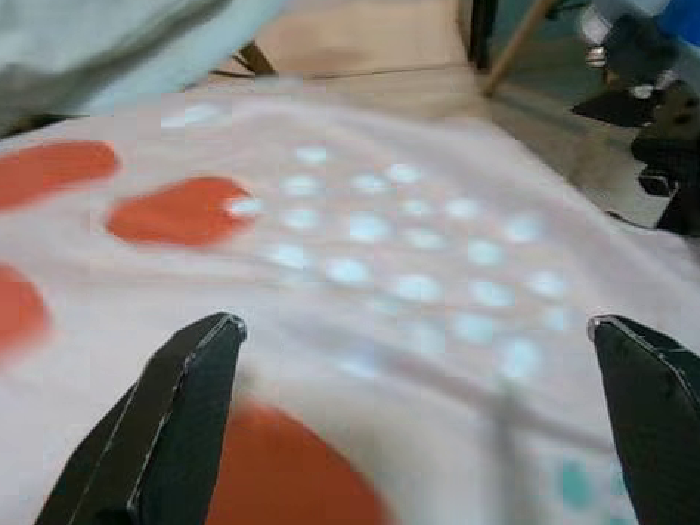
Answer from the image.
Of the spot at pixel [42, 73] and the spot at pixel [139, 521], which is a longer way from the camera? the spot at pixel [42, 73]
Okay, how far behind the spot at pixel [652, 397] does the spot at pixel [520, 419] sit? 0.084 m
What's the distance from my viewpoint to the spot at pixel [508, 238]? 0.231 m
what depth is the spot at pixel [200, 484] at 0.087 m
